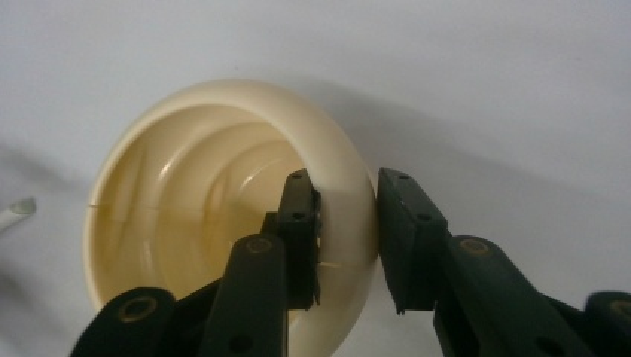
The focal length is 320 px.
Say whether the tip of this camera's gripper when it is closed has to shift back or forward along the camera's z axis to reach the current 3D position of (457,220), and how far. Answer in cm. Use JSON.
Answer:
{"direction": "forward", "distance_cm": 5.8}

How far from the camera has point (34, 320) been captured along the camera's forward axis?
0.765 feet

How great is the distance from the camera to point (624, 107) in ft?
0.518

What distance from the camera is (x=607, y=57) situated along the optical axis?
162mm

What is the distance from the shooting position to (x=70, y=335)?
0.224 m

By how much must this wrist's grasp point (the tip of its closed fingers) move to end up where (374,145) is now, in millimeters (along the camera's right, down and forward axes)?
(25, -26, 74)

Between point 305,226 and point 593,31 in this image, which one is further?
point 593,31

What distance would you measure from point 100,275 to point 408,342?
0.481 ft

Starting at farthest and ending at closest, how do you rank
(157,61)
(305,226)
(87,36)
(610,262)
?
(87,36) → (157,61) → (610,262) → (305,226)

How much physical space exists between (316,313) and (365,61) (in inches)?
6.27

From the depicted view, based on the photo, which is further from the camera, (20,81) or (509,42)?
(20,81)

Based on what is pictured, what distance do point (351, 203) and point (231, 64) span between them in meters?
0.175

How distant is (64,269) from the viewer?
0.232 metres

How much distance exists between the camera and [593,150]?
159 millimetres

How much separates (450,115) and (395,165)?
4.1 centimetres

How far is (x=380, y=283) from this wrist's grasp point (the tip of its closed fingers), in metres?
0.086

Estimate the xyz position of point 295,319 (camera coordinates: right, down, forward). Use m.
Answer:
(-0.005, 0.033, 0.075)

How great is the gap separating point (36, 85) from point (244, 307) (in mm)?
321

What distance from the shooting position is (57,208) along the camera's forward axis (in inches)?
9.50

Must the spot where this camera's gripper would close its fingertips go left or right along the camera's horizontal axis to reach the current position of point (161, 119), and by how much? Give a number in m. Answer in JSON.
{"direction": "left", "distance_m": 0.054}

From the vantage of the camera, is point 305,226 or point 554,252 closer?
point 305,226

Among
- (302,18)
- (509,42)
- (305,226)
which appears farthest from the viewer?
(302,18)

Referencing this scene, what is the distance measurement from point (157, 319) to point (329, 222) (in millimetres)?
41

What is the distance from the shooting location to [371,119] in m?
0.189

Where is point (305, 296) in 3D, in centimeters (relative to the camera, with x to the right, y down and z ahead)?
(-0.2, 2.5, 6.9)

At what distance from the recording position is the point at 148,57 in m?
0.237

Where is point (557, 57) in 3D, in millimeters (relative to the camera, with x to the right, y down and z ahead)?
(127, -63, 168)
